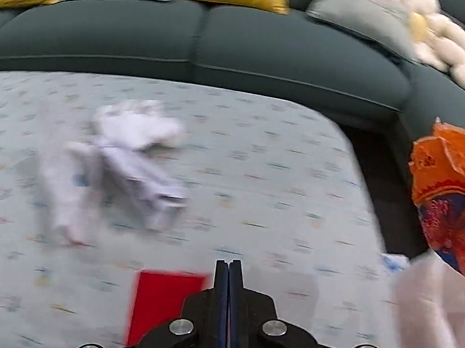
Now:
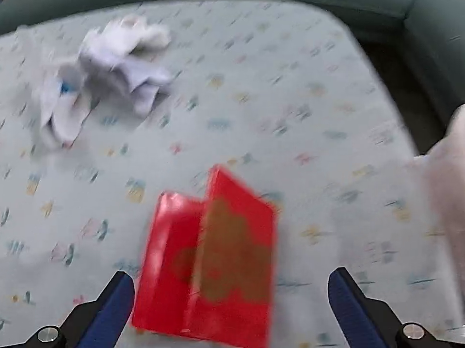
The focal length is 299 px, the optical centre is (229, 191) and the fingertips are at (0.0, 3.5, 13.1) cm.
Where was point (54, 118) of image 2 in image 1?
[66, 213]
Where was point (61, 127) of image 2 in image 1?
[74, 225]
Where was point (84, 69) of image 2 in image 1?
[99, 165]
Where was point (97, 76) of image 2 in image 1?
[110, 174]
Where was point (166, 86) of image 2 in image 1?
[179, 201]
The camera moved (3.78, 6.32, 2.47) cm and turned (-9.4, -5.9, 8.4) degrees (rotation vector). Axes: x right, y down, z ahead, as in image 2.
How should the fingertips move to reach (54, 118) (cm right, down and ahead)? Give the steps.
Match in image 1: (66, 213)
Lens distortion: too large to triangulate
Depth by eye: about 21.9 cm
Right of the camera: about -15.0 cm
Down from the camera: about -6.2 cm
From the fingertips = (right, down, depth) - fingertips = (-15.0, -6.2, 21.9) - (0.0, 3.5, 13.1) = (-15.0, -9.7, 8.8) cm
Between the fingers? no
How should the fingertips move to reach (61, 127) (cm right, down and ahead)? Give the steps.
Match in image 1: (74, 225)
Lens distortion: too large to triangulate
Depth by eye: about 22.9 cm
Right of the camera: about -14.7 cm
Down from the camera: about -5.7 cm
From the fingertips = (right, down, depth) - fingertips = (-14.7, -5.7, 22.9) - (0.0, 3.5, 13.1) = (-14.7, -9.2, 9.8) cm
Between the fingers? no
